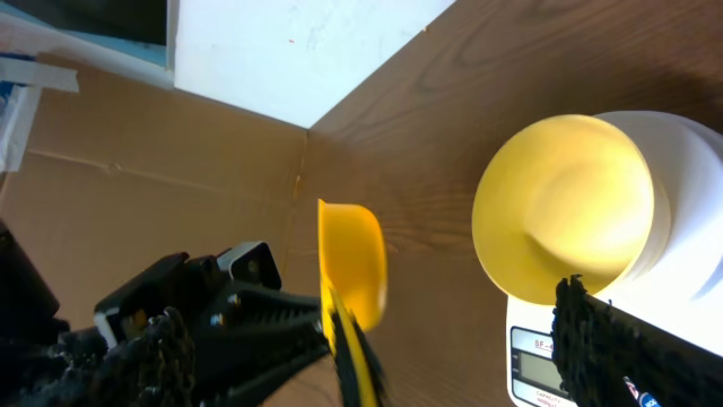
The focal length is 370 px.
1. Tell me how much farther the gripper must advance to line up with the white scale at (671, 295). Answer in a sentence.
The remaining forward travel before the fingers are even with the white scale is 4 inches.
2. How much lateral travel brings the tool tip in line with the white scale? Answer in a sentence.
The left/right gap between the gripper fingers and the white scale measures 7 inches to the right.
